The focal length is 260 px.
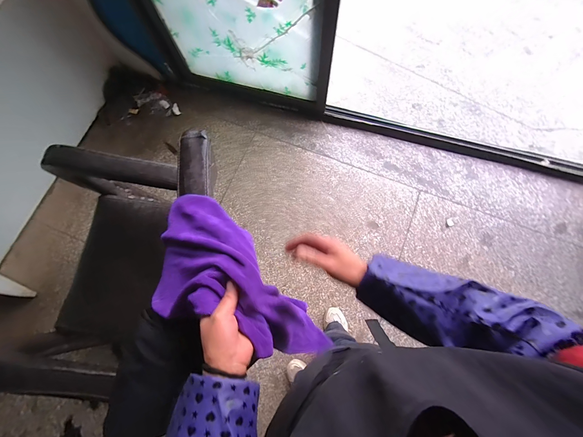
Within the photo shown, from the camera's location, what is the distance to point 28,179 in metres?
1.280

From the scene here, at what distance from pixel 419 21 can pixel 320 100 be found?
35.44 inches

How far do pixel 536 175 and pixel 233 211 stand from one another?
152.8 centimetres

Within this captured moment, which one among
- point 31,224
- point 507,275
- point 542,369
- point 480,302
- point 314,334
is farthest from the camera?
point 31,224

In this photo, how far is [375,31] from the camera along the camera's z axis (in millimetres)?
1688

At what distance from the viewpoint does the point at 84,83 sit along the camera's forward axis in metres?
1.360

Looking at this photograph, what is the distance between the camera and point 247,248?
1.352 ft

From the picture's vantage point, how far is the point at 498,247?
1251mm

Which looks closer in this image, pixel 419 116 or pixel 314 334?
pixel 314 334

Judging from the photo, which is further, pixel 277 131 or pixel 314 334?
pixel 277 131

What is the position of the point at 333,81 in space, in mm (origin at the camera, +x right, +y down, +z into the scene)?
(247, -805, 1542)

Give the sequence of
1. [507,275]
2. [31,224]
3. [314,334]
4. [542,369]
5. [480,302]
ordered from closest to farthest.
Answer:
[542,369] < [480,302] < [314,334] < [507,275] < [31,224]

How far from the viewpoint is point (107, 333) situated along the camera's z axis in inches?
31.51

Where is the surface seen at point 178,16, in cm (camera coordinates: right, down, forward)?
(-50.0, -89.1, 116.0)

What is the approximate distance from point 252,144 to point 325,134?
399 mm

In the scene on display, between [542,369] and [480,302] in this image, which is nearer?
[542,369]

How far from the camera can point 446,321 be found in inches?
12.73

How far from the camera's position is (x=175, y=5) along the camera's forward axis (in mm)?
1109

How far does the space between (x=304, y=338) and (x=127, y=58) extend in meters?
1.742

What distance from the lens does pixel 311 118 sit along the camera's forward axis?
56.77 inches

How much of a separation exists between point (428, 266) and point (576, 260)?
67.7 cm

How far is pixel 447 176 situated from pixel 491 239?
14.43 inches

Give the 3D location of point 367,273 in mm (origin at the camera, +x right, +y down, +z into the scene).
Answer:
(102, 75, 354)
